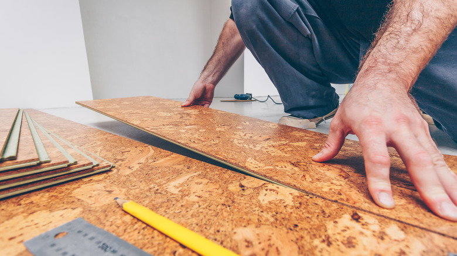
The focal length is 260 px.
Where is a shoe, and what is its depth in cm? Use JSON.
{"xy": [304, 121], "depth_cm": 101.1}
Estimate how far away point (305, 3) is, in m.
0.946
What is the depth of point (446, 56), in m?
0.741
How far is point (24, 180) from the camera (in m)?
0.471
